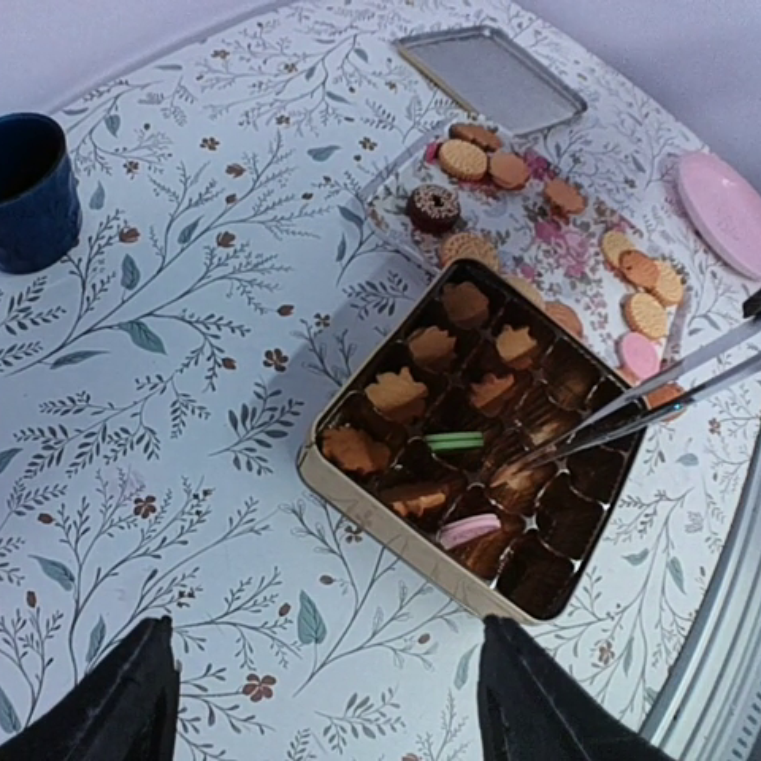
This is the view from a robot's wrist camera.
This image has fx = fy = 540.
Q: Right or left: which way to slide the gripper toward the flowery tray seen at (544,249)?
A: Right.
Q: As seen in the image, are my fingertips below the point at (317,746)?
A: No.
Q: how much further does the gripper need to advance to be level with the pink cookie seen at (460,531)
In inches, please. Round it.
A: 6 in.
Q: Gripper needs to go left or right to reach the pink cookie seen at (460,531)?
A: Right.
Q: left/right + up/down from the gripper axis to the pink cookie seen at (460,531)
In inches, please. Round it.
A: Right 3 in, down 4 in.
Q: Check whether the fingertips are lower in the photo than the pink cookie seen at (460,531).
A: Yes.
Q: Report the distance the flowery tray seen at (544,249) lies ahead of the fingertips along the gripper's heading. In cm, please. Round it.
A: 38 cm.
